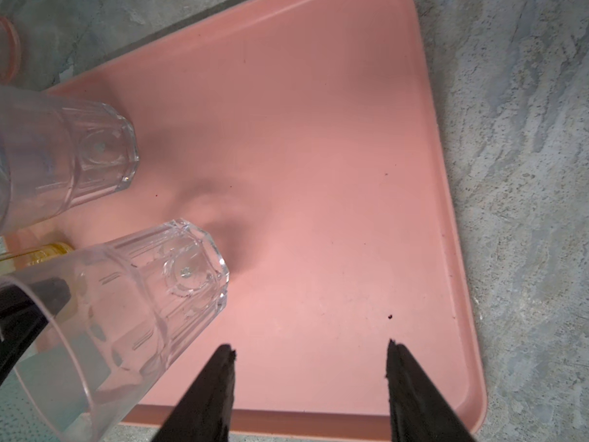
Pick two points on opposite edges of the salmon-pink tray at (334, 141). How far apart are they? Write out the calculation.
True span: about 27.3 cm
Opposite edges: (191, 24), (268, 434)
Span in pixels = sqrt((268 - 191)^2 + (434 - 24)^2) = 417 px
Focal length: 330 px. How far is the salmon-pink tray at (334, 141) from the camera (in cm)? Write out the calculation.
Depth = focal length * true span / span in pixels = 330 * 27.3 / 417 = 21.6 cm
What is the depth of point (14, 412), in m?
0.22
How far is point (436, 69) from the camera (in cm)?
18.2
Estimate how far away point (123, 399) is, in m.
0.15
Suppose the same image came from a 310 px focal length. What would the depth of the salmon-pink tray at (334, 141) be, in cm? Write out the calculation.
Depth = focal length * true span / span in pixels = 310 * 27.3 / 417 = 20.3 cm
